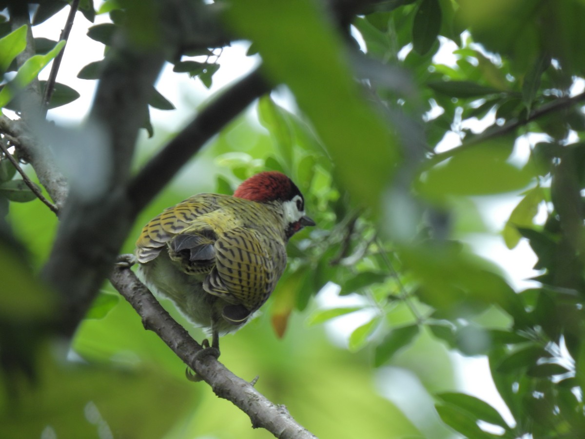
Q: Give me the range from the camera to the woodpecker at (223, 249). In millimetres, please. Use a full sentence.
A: In this image, the depth of the woodpecker at (223, 249) is roughly 438 mm.
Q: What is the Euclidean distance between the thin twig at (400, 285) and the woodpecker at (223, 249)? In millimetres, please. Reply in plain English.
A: Straight-line distance, the thin twig at (400, 285) to the woodpecker at (223, 249): 98 mm.
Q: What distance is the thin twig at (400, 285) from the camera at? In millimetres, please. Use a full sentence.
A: The thin twig at (400, 285) is at a depth of 458 mm.
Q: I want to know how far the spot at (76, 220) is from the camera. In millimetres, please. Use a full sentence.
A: The distance between the lens and the spot at (76, 220) is 197 mm.
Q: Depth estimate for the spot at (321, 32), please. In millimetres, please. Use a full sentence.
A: Along the camera's viewing axis, the spot at (321, 32) is 189 mm out.
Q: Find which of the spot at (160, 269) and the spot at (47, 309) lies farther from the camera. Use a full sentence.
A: Comparing the spot at (47, 309) and the spot at (160, 269), the more distant object is the spot at (160, 269).
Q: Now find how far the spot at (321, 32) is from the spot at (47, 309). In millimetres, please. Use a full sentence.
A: A string stretched from the spot at (47, 309) to the spot at (321, 32) would measure 87 mm.
